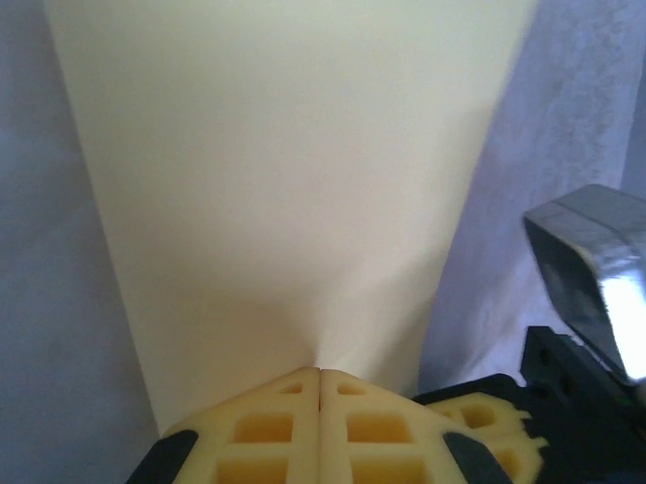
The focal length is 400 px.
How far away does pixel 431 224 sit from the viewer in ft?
0.486

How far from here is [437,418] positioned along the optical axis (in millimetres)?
69

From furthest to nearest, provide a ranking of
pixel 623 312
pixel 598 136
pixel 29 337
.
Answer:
pixel 598 136
pixel 623 312
pixel 29 337

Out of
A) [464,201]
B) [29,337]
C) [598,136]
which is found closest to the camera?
[29,337]

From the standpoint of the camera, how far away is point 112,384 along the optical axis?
0.240 ft

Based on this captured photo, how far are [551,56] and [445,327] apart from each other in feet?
0.516

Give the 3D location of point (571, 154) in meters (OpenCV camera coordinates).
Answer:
(0.179, -0.063, 0.275)

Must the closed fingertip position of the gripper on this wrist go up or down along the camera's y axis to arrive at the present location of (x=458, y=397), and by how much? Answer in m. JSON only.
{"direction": "down", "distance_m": 0.020}

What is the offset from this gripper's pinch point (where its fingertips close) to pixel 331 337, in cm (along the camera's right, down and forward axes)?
(0.4, -0.7, 2.4)

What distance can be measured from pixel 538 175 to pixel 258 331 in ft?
0.673

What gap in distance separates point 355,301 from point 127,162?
7.8 centimetres

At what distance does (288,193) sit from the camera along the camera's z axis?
9.5cm

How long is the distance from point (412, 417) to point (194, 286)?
4.9 centimetres

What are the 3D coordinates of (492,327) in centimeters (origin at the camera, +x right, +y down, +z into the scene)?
(9.8, 4.5, 21.9)

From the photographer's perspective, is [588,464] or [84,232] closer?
[84,232]

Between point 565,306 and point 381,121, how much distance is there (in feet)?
0.252

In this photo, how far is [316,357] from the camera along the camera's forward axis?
0.376 ft

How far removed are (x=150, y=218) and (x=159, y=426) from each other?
1.72 inches

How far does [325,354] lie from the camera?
0.384ft

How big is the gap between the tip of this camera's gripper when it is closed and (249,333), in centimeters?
2.1

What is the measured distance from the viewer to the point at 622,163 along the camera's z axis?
0.431 meters

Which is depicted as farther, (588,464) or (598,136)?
(598,136)

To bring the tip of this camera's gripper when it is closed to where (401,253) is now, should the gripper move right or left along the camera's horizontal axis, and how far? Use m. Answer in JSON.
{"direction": "right", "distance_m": 0.028}

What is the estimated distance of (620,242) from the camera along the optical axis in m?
0.089

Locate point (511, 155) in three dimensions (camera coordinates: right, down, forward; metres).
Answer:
(0.095, -0.044, 0.193)

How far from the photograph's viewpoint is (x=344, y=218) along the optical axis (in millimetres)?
112

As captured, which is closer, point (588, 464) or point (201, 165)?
point (201, 165)
